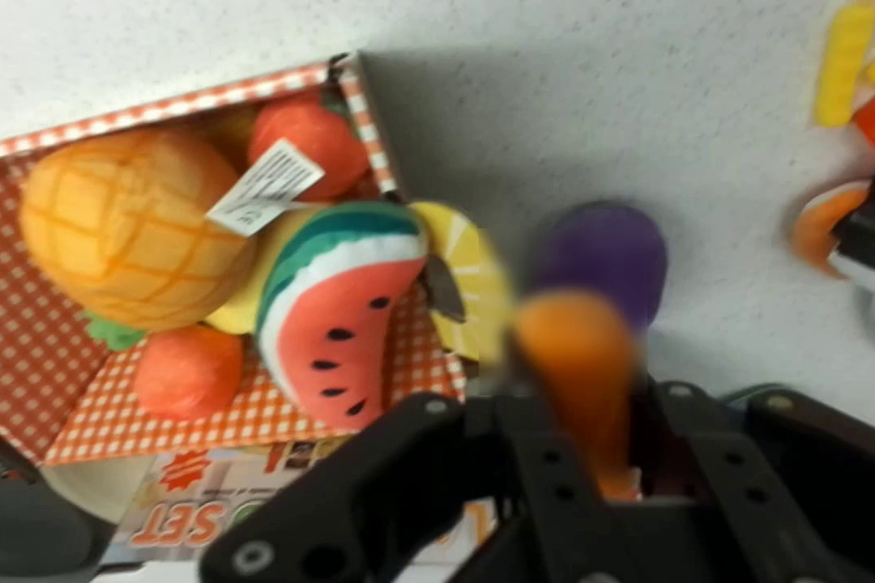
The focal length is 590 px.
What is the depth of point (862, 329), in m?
0.365
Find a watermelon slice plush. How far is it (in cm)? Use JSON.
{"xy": [341, 332], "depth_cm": 22.3}
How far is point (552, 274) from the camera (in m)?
0.295
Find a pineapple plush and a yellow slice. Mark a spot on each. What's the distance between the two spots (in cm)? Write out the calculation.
Pineapple plush: at (130, 231), depth ≈ 20.7 cm
Yellow slice: at (475, 276), depth ≈ 21.7 cm
Offset in the image plane ≈ 12.1 cm
Depth offset = 21.7 - 20.7 = 1.0 cm
Total distance = √(offset in the image plane² + depth offset²) = √(12.1² + 1.0²) = 12.1 cm
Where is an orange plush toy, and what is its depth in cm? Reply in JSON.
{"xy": [576, 349], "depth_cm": 14.4}
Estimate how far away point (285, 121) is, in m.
0.237
